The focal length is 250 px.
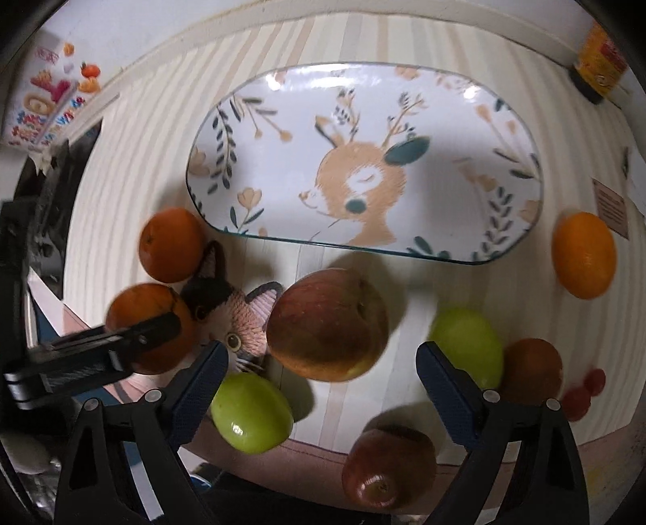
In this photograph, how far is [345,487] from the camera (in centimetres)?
11.8

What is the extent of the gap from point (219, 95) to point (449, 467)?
437mm

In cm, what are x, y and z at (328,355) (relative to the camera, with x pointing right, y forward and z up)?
(0.3, 10.9, -3.6)

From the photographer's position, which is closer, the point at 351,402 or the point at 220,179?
the point at 351,402

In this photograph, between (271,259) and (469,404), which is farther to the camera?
(271,259)

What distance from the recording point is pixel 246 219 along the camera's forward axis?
172 mm

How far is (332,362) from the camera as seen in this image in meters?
0.110

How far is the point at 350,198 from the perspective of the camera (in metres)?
0.165

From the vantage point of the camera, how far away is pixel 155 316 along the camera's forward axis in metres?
0.150

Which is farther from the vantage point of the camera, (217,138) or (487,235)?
(217,138)

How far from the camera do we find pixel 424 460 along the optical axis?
11.2 cm

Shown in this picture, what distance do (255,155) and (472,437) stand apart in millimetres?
222

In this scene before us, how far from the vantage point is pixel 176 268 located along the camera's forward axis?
6.62 inches

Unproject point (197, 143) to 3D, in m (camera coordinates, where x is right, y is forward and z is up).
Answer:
(-0.109, 0.178, 0.116)

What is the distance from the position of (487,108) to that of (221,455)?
396 millimetres

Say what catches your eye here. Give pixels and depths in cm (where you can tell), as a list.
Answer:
- brownish fruit (532, 371)
- dark red apple (387, 468): 10.9 cm
- red-yellow apple (327, 323): 11.1 cm
- sauce bottle (597, 60)
- deer-print oval plate (464, 120): 14.5 cm

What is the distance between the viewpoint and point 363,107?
0.166 meters

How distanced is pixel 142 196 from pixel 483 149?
0.345 m
